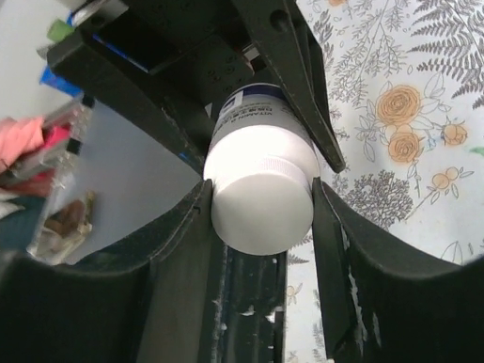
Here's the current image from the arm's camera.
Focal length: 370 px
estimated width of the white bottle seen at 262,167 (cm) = 5
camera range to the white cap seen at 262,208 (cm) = 14
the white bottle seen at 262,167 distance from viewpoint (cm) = 13
